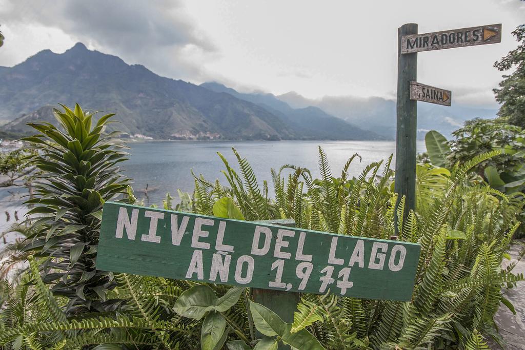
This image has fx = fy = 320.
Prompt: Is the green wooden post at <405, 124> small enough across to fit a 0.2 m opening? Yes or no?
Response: Yes

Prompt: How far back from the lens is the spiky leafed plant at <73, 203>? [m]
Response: 1.35 m

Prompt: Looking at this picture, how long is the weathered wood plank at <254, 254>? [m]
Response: 0.93 m

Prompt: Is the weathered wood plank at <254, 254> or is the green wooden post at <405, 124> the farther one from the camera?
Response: The green wooden post

